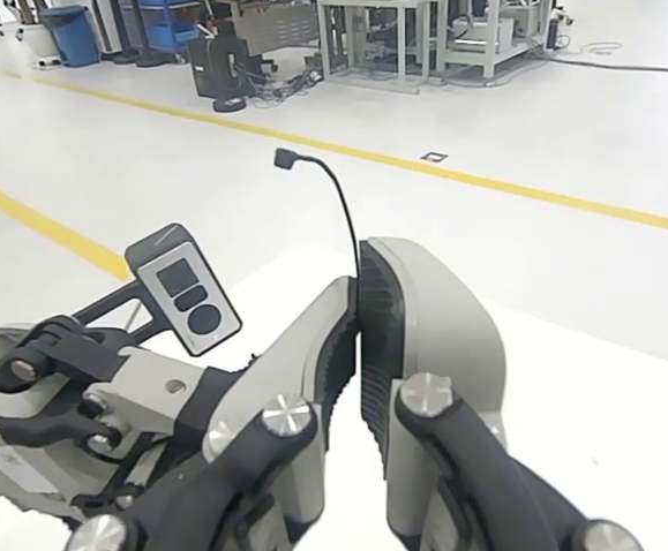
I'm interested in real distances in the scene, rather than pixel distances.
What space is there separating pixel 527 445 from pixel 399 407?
0.482 metres

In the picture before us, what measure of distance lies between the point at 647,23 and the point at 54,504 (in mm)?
6025

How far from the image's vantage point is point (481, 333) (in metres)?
0.101

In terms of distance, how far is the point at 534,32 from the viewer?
13.846 feet

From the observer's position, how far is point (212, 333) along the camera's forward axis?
0.290 metres

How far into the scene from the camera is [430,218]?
2.296 m

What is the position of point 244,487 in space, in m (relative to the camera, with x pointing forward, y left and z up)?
(0.078, 0.013, -0.032)

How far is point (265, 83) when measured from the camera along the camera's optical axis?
402.9 centimetres

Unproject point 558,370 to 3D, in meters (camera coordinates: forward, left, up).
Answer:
(0.586, -0.263, -0.111)

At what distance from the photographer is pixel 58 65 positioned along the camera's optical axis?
206.27 inches

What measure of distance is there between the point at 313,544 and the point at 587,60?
476.2 centimetres

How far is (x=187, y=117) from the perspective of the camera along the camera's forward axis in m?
3.756

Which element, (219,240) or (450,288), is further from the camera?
(219,240)

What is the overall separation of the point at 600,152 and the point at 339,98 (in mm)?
1947

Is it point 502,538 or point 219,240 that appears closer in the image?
point 502,538

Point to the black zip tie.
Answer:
(338, 195)

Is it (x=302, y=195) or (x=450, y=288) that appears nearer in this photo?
(x=450, y=288)

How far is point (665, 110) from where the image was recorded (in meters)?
3.182
